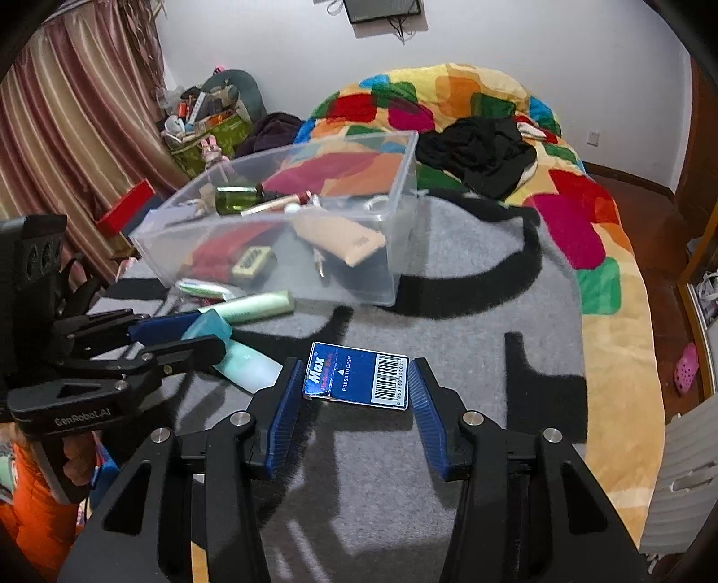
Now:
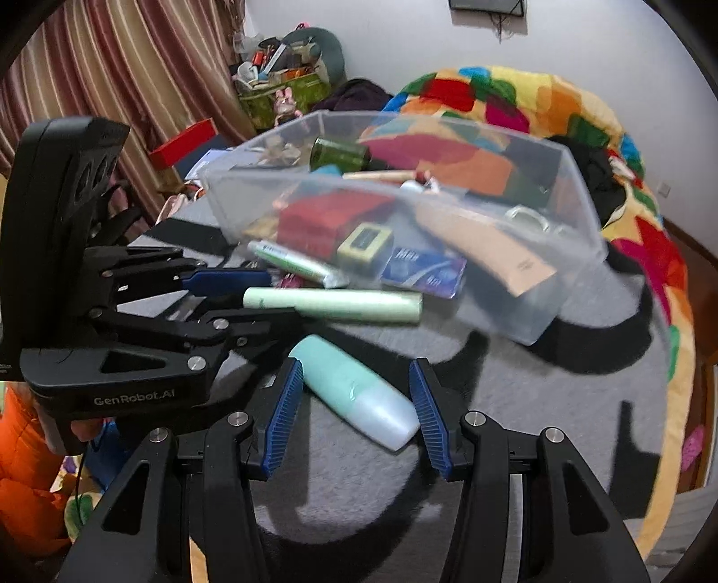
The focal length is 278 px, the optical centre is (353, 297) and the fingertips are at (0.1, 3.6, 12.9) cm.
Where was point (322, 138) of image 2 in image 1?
[224, 186]
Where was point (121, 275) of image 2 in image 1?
[81, 335]
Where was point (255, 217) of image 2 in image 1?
[179, 263]
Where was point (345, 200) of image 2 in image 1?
[238, 233]
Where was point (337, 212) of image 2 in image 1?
[232, 244]
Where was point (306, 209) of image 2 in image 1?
[211, 247]
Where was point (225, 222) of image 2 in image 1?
[159, 272]
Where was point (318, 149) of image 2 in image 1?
[222, 196]
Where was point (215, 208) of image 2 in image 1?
[150, 264]
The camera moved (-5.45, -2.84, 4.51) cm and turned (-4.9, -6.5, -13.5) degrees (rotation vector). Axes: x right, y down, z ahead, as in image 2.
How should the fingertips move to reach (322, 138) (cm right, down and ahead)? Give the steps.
In image 1: (224, 186)
Lens distortion: too large to triangulate
Depth ≈ 23.9 cm
Right of the camera ≈ -3.0 cm
Down from the camera ≈ -15.6 cm
From the fingertips = (right, down, depth) - fingertips = (-3.0, -15.6, 23.9) - (0.1, 3.6, 12.9) = (-3.1, -19.2, 11.0) cm
Is that point where the fingertips would close? no
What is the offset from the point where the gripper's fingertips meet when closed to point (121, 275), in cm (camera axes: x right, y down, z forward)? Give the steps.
In image 1: (81, 335)
Lens distortion: too large to triangulate
Depth ≈ 11.2 cm
Right of the camera ≈ -12.6 cm
Down from the camera ≈ -1.2 cm
From the fingertips = (right, down, depth) - fingertips = (-12.6, -1.2, 11.2) - (0.1, 3.6, 12.9) = (-12.7, -4.8, -1.7) cm
Is that point where the fingertips would close? no
